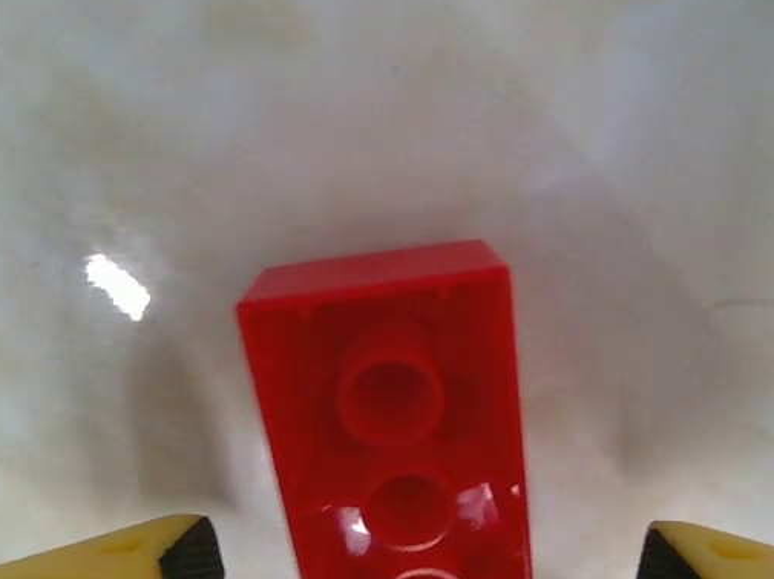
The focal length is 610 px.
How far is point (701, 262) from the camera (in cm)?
9.5
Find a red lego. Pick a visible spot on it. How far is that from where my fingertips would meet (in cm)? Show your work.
Where the fingertips would meet: at (427, 548), depth ≈ 9.4 cm
Red lego: at (382, 360), depth ≈ 7.4 cm
Forward = object depth - fingertip depth = 7.4 - 9.4 = -2.0 cm
Right of the fingertips ≈ -0.6 cm
Down from the fingertips ≈ -3.0 cm
Distance = √(forward² + right² + down²) = √((-2.0)² + (-0.6)² + (-3.0)²) = 3.7 cm
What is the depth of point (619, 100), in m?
0.086
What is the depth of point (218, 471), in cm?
10.1
